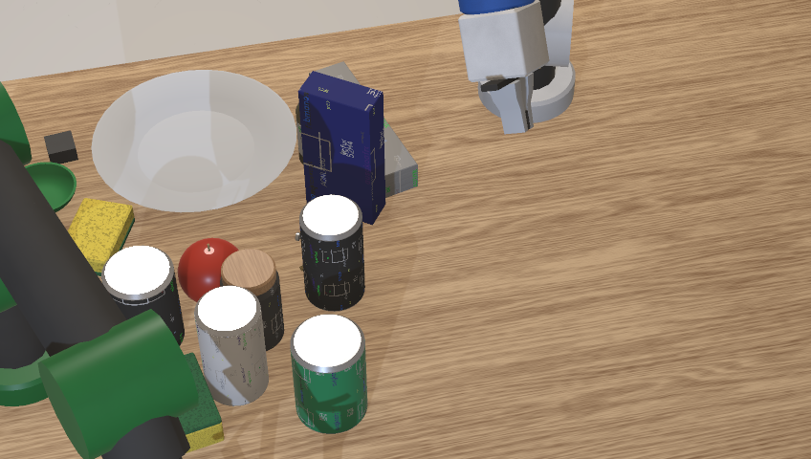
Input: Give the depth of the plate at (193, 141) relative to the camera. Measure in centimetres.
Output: 192
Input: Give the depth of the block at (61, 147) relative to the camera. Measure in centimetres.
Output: 189
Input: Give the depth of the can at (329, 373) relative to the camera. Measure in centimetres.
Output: 155
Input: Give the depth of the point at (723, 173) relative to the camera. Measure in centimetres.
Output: 188
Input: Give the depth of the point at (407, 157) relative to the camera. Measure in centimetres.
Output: 185
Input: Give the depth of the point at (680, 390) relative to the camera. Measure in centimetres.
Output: 167
